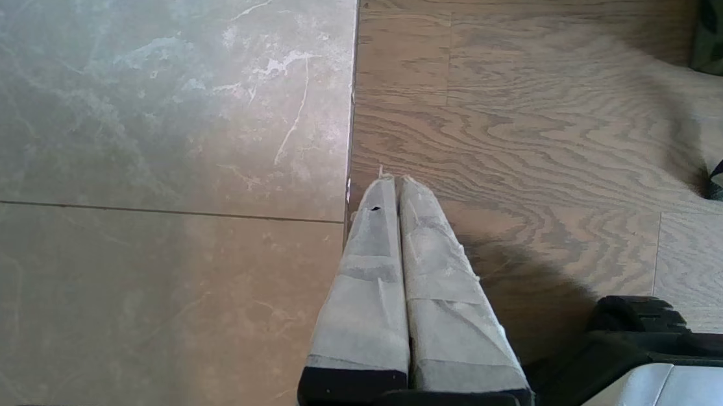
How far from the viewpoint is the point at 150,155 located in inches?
23.48

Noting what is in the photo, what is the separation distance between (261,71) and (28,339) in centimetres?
54.1

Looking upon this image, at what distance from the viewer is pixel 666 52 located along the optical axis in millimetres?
579

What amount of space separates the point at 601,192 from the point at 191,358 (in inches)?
25.20

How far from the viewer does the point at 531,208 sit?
59.2cm

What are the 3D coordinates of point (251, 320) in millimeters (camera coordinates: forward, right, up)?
(598, -160, -170)

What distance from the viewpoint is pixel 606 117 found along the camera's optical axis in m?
0.584

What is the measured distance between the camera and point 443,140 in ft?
1.943

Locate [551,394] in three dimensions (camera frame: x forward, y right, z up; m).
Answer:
(0.481, 0.222, -0.225)

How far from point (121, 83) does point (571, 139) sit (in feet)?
2.126

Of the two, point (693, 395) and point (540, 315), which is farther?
point (540, 315)

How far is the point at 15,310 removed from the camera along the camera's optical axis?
2.032ft

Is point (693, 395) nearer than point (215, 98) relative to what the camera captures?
Yes

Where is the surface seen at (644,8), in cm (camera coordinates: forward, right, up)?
(57.8, 39.1, 26.8)

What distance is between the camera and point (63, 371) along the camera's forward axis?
0.620 m

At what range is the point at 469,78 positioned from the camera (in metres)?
0.588

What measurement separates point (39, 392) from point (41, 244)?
0.231 m

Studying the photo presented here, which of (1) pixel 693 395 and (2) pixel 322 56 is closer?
(1) pixel 693 395

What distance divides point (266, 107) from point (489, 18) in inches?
13.28

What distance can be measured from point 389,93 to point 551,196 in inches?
10.70

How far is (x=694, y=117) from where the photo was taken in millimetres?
581
